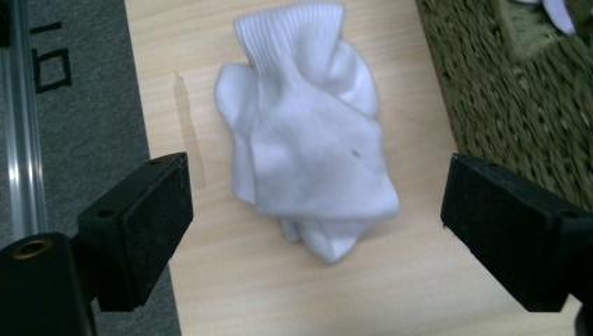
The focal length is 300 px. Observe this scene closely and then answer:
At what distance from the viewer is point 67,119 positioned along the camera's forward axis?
901mm

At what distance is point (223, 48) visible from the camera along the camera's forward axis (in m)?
0.229

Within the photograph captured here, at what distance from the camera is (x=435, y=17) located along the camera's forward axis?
0.207m

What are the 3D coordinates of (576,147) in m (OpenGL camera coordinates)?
(0.116, 0.009, -0.125)

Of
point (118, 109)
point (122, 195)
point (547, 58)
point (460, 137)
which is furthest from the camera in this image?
point (118, 109)

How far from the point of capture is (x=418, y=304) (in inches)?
8.03

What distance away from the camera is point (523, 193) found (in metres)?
0.071

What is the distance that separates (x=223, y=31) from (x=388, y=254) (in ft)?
0.666

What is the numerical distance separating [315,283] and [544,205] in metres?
0.163

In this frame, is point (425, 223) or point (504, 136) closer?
point (504, 136)

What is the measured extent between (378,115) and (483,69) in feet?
0.228

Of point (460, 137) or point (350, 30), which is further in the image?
point (350, 30)

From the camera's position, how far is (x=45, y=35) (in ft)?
3.077

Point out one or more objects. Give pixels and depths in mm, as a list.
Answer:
- basket weave (519,105): 151 mm

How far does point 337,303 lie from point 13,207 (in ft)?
3.435

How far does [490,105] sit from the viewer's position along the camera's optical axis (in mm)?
172

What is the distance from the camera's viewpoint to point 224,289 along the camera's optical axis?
209 mm

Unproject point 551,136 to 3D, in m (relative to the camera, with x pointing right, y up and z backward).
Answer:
(0.115, 0.014, -0.136)
